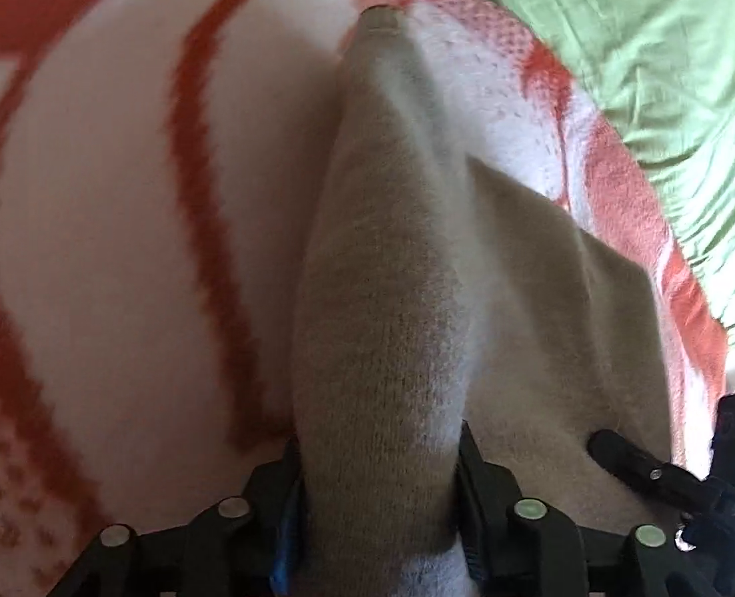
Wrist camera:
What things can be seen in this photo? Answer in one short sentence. There are black gripper fingers, a grey-beige piece of knitted fabric, a patterned blanket and some green cloth.
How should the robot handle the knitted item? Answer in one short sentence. Grip it gently and lift it slowly so the knit doesn't snag or stretch.
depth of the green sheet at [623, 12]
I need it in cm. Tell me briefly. The camera is 25.4 centimeters from the green sheet at [623, 12].
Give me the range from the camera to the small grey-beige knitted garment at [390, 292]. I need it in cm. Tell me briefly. The small grey-beige knitted garment at [390, 292] sits about 10.5 centimeters away.
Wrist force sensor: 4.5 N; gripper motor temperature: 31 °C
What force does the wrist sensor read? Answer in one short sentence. The wrist force sensor reads 4.5 N.
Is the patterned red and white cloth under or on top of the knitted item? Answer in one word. Under
